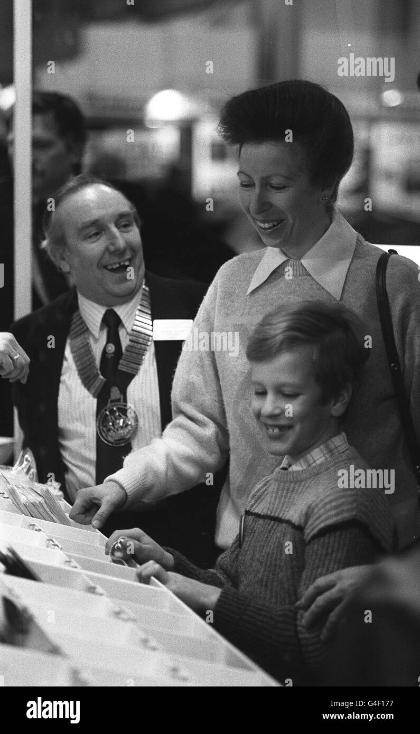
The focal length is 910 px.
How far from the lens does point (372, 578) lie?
1.74m

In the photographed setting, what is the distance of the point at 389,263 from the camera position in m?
2.08

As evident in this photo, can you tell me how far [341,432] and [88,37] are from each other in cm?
116

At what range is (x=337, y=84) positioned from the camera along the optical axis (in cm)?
209

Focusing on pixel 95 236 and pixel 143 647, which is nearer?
pixel 143 647

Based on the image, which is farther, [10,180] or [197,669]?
[10,180]

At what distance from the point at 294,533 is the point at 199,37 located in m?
1.19

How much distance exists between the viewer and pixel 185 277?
2279 mm

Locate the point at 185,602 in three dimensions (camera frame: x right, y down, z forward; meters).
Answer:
(-0.06, 0.54, 2.07)

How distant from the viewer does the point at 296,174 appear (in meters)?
2.08

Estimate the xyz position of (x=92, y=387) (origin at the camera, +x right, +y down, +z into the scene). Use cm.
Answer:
(-30, 5, 233)

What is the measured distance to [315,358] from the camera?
6.71ft

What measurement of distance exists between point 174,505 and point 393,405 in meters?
0.59

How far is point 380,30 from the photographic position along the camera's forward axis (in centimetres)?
210

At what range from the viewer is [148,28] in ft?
7.33

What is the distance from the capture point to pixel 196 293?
226cm

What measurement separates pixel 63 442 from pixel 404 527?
900 mm

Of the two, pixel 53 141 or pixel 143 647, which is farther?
pixel 53 141

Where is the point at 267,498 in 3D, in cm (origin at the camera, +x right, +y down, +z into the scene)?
(13, 31, 214)

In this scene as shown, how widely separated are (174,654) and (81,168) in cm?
120

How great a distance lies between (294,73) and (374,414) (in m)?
0.81
